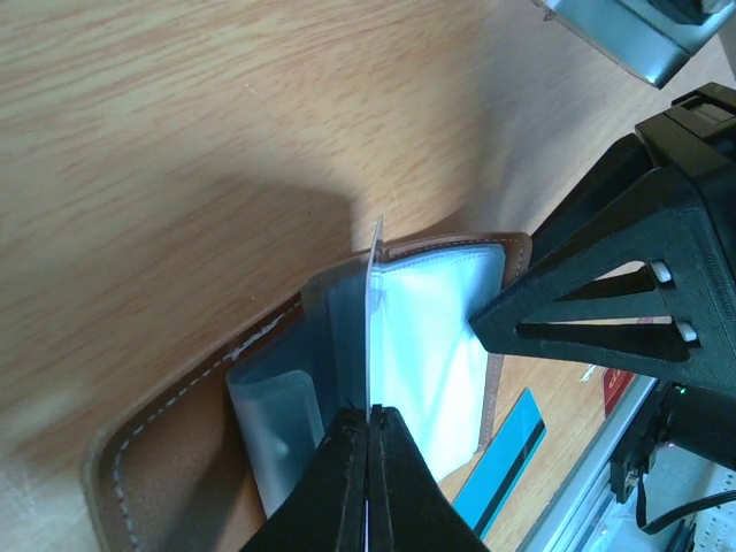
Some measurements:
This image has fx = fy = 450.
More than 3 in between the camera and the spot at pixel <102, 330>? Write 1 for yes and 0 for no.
1
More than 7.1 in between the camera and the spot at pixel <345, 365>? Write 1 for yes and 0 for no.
0
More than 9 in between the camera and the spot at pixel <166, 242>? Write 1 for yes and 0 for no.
0
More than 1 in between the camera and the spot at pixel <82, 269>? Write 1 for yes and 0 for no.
1
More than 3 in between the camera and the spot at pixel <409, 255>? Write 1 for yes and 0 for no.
1
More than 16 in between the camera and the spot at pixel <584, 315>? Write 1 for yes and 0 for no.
0
